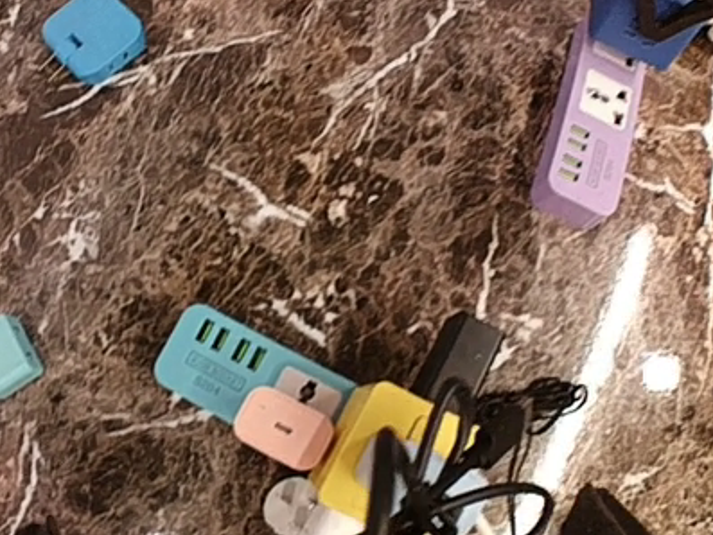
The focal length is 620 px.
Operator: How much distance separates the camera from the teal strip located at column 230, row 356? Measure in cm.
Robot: Somewhere near 31.6 cm.
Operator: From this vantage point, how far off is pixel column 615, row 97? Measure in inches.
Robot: That's 14.6 in.
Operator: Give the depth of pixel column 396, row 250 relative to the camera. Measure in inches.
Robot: It's 14.5 in away.
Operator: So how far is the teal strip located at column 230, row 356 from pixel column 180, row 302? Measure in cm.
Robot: Around 5.6 cm, point to point.
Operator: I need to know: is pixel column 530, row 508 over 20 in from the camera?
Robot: no
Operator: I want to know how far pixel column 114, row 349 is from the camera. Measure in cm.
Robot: Pixel column 114, row 349 sits about 33.9 cm away.
